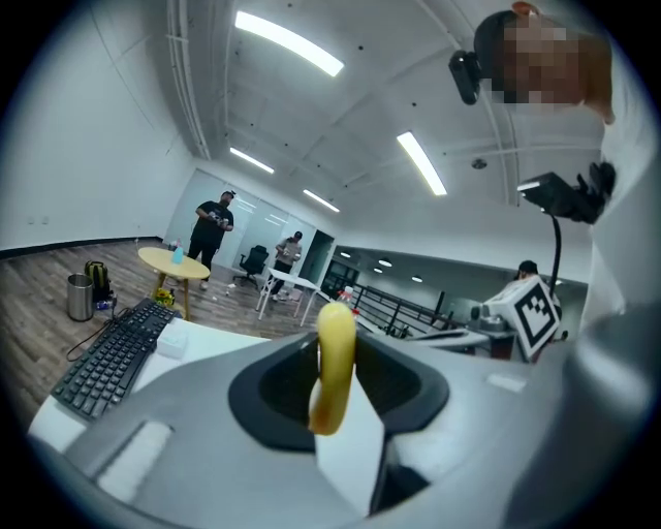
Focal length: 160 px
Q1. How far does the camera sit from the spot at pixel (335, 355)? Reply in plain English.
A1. 0.09 m.

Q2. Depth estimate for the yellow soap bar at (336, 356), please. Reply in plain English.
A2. 0.09 m.

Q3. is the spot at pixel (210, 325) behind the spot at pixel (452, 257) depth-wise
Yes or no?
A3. no

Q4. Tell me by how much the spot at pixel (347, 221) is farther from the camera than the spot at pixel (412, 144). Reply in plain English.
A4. It's 4.34 m farther away.

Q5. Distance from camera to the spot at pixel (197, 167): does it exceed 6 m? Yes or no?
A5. no

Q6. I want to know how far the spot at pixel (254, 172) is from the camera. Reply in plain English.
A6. 4.21 m or so.

